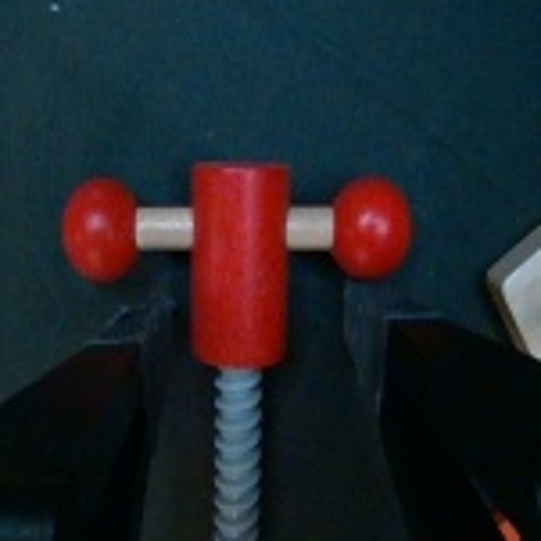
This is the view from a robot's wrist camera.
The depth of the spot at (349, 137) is 5.9 inches.
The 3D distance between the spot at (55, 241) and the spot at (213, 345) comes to 2.0 inches.
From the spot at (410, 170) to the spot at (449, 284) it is 1.0 inches.
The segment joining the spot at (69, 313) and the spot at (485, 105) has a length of 4.6 inches.
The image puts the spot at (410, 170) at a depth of 5.9 inches.
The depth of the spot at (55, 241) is 5.8 inches.
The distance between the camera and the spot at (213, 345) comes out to 5.2 inches.
